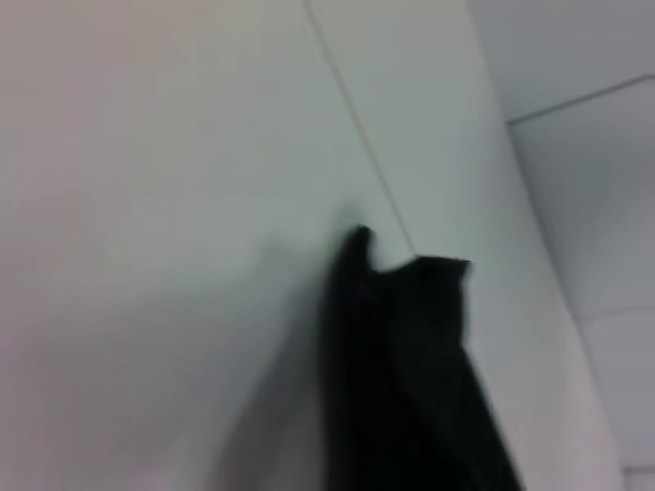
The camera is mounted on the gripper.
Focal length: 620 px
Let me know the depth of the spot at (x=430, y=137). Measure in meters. 0.519 m
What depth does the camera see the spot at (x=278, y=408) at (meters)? 0.228 m
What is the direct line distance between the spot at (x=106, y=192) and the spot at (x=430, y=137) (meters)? 0.381 m
